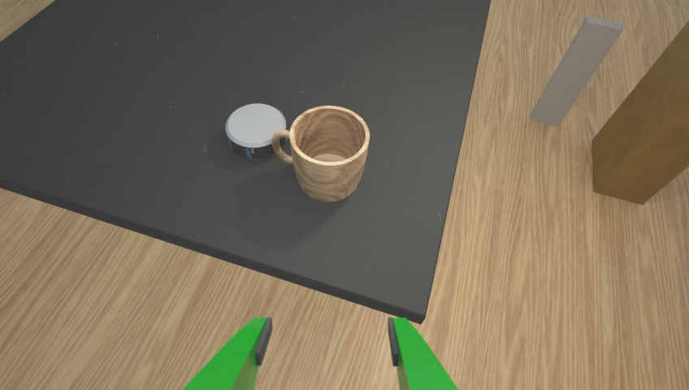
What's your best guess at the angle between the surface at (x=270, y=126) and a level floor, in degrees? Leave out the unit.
0
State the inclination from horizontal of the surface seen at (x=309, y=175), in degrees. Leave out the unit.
88
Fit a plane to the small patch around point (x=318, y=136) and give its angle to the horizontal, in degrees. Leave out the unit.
86
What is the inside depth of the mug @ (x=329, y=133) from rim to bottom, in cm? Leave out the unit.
8.4
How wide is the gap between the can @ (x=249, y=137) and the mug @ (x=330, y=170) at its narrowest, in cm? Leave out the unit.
1.5
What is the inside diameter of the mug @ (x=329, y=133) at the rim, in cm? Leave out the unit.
8.8
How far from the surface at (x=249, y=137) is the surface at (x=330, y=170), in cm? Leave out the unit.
14.8
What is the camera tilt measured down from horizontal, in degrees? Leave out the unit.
56
